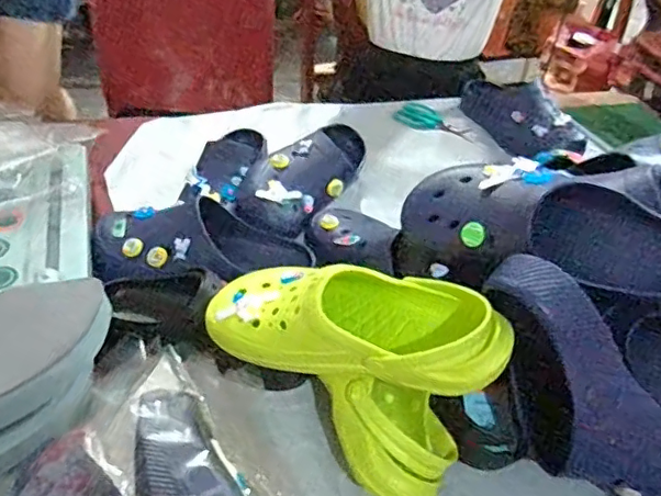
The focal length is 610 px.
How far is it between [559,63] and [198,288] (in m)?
1.238

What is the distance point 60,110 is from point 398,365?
1.290 metres

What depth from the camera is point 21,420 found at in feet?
1.747

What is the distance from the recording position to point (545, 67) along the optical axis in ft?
5.203

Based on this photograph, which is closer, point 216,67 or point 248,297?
point 248,297

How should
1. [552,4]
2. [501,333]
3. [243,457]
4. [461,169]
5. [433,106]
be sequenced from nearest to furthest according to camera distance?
1. [501,333]
2. [243,457]
3. [461,169]
4. [433,106]
5. [552,4]

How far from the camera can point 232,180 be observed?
2.780 ft

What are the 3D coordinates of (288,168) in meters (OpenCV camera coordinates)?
(-0.058, -0.108, 0.831)

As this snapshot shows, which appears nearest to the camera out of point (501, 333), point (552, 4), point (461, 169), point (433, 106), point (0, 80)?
point (501, 333)

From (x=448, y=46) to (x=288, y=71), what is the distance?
0.533 m

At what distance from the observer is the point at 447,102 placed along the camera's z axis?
46.06 inches

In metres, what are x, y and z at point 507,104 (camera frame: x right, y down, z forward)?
(0.306, -0.247, 1.068)

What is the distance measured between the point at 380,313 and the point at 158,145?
576 mm

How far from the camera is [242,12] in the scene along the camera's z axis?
58.07 inches

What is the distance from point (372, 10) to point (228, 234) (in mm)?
717

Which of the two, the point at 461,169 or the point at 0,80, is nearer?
the point at 461,169

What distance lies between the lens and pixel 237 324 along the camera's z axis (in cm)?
58.7

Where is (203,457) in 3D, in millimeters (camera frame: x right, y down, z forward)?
(-100, 166, 475)

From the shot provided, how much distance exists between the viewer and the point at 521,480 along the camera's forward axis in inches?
23.92

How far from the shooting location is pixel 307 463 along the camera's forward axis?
23.68 inches

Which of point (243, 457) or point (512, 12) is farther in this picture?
point (512, 12)

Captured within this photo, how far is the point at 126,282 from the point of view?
0.712 meters

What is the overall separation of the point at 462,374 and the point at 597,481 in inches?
6.08
